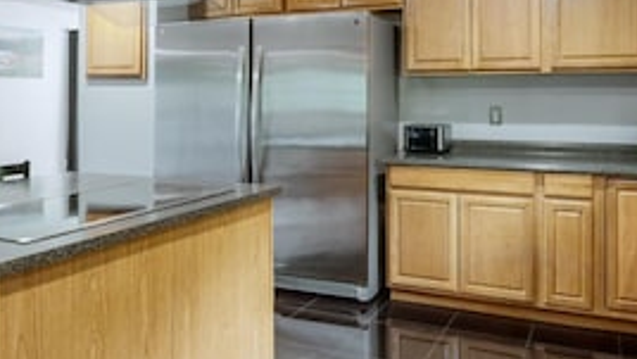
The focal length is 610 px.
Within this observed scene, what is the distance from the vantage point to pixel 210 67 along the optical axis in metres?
4.06

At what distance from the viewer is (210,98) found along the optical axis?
161 inches

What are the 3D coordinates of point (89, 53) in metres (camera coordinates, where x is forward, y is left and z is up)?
(4.64, 1.72, 0.97)

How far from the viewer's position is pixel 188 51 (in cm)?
411

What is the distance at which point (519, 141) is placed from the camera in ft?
13.2

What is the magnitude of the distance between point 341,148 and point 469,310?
121 centimetres

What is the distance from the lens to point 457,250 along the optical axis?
3613mm

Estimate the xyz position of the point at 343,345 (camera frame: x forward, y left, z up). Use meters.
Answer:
(3.27, -0.14, -0.82)

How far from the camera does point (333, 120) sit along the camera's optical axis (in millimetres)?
3763

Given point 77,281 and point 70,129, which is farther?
point 70,129

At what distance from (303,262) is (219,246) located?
1.77 m

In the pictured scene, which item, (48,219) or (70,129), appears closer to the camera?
(48,219)

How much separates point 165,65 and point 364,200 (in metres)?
1.66

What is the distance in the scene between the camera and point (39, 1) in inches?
288

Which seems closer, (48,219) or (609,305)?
(48,219)

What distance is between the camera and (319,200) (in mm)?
3901

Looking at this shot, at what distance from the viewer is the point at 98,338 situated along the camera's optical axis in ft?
5.96

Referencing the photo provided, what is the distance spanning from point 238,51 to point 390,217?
4.72 ft

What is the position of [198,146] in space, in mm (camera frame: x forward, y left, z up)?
(4165, 790, 243)

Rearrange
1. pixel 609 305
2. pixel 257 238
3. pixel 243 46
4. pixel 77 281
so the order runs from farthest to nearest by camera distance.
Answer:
pixel 243 46 > pixel 609 305 > pixel 257 238 > pixel 77 281

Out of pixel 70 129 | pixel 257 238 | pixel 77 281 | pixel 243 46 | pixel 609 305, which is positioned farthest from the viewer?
pixel 70 129

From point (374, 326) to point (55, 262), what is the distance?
7.17 ft

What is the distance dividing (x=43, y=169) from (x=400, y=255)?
5.58 metres
